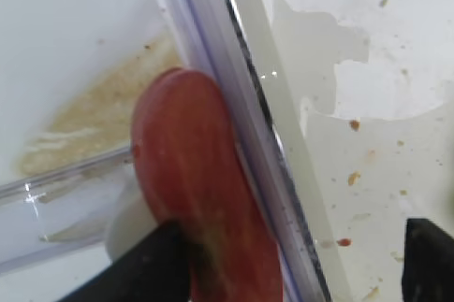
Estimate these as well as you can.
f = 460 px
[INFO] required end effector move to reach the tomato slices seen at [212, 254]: Left: 2.2 centimetres, down: 0.0 centimetres, back: 0.0 centimetres.
